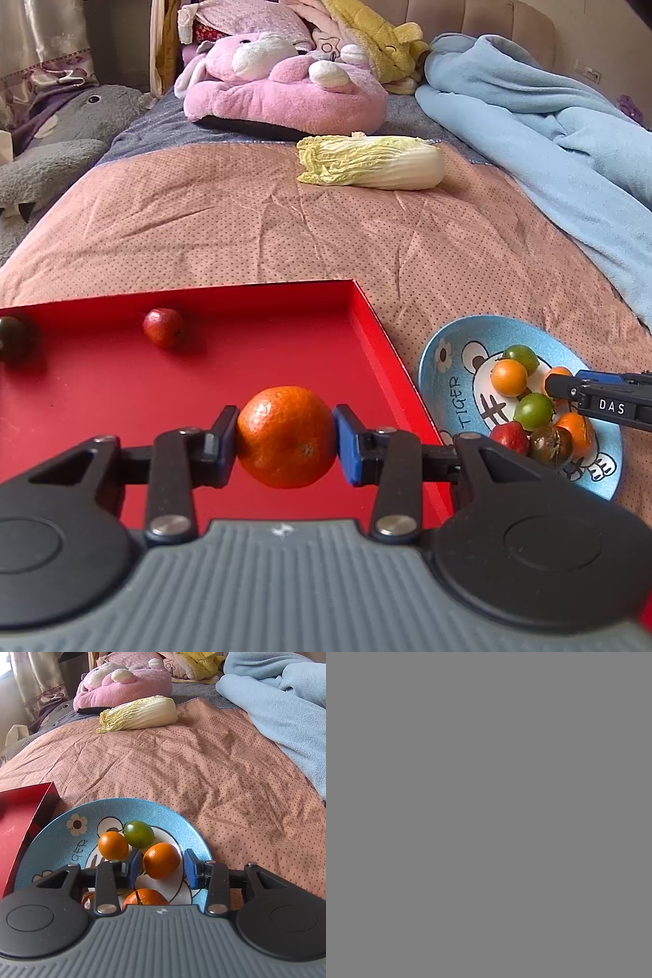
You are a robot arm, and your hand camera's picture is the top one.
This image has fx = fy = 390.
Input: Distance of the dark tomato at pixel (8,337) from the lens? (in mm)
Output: 242 mm
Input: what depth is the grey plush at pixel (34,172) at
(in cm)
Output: 68 cm
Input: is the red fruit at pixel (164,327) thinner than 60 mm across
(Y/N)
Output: Y
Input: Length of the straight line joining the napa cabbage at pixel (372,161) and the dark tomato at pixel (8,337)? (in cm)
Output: 47 cm
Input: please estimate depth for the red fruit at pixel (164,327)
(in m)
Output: 0.27 m
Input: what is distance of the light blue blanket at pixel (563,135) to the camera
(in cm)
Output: 57 cm
